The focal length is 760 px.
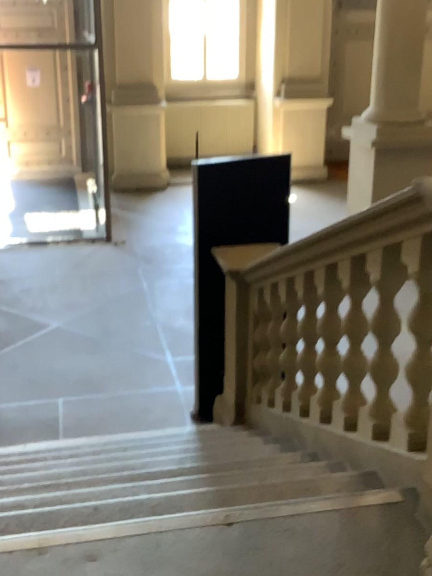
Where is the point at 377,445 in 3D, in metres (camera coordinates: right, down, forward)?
(0.59, 0.58, 2.88)

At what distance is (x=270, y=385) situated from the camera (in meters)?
4.32

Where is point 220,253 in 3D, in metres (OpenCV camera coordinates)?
(0.03, -0.21, 4.63)

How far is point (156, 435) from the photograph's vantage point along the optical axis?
13.3 feet

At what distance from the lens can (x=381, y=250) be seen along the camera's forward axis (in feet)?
8.89

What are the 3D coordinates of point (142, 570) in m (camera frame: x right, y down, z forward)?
(-0.20, 0.76, 2.12)

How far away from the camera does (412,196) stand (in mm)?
2303

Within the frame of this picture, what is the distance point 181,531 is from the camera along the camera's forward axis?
2280mm

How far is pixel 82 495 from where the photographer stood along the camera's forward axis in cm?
287

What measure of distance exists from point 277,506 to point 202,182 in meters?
2.84

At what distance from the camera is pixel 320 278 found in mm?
3366

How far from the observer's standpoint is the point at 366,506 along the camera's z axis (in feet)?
7.86

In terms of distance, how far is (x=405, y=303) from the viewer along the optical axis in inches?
104
